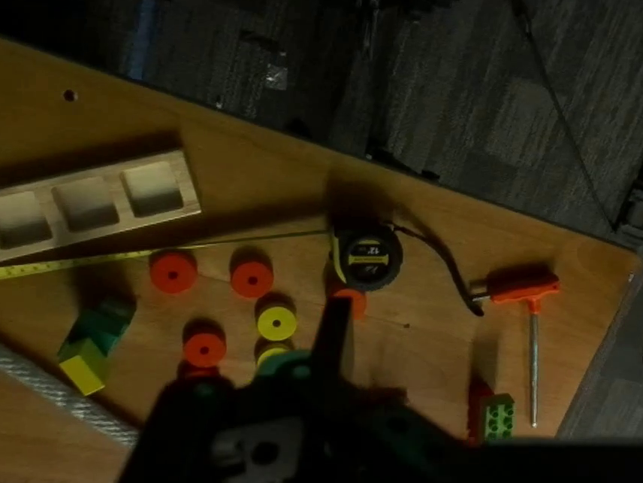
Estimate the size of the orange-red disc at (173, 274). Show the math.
True size ≈ 3.6 cm
Opposite edges: (173, 252), (173, 293)
Apparent size = 293 - 252 = 41 px
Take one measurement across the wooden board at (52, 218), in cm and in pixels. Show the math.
True size ≈ 5.5 cm
Opposite edges: (43, 179), (59, 247)
Apparent size = sqrt((59 - 43)^2 + (247 - 179)^2) = 70 px
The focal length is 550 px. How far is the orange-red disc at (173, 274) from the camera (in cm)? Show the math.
Depth = focal length * true size / apparent size = 550 * 3.6 / 41 = 48.3 cm
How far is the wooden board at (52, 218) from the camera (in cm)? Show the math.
Depth = focal length * true size / apparent size = 550 * 5.5 / 70 = 43.2 cm
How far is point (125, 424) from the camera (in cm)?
50.4
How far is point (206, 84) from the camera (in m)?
1.27
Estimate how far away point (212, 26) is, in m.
1.22
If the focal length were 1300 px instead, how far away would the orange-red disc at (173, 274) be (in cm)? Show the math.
Depth = focal length * true size / apparent size = 1300 * 3.6 / 41 = 114.1 cm
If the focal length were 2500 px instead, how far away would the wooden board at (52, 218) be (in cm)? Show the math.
Depth = focal length * true size / apparent size = 2500 * 5.5 / 70 = 196.4 cm
